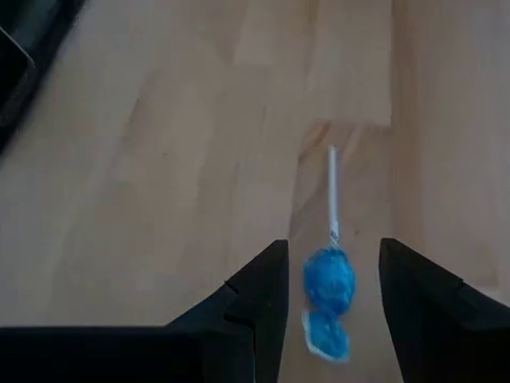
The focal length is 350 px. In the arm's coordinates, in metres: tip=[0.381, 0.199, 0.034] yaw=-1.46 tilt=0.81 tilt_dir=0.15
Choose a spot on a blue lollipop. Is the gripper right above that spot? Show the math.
Blue lollipop: pixel (328, 272)
Where the gripper would land: (323, 271)
Gap right in the image ~ 0.002 m
Gap up in the image ~ 0.000 m
Image right, in the arm's axes = (cos(yaw), sin(yaw)) = (cos(-1.46), sin(-1.46)) = (0.111, -0.994)
Image up, in the arm's axes = (-sin(yaw), cos(yaw)) = (0.994, 0.111)
Move = gap right * image right + gap up * image up = 0.002 * (0.111, -0.994) + 0.000 * (0.994, 0.111) = (0.000, -0.002) m
New position = tip + move = (0.381, 0.199) + (0.000, -0.002) = (0.381, 0.197) m
Length of the move = sqrt(0.000**2 + (-0.002)**2) = 0.002 m
Lined up (within 0.02 m)? 0.002 < 0.02, so yes
